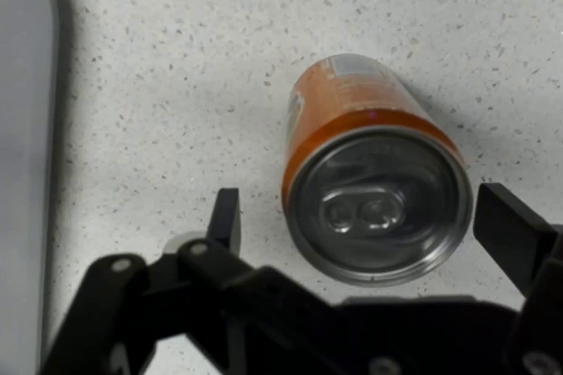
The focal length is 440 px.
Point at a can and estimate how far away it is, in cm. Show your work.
Position in the image: (377, 196)
Endpoints: (286, 164), (467, 178)
Span in the image = sqrt((467 - 286)^2 + (178 - 164)^2) = 182 px
Real span: about 5.1 cm
Depth = focal length * real span / span in the image = 440 * 5.1 / 182 = 12.3 cm
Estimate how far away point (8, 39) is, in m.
0.214
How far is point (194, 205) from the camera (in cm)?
24.9
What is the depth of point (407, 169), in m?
0.123
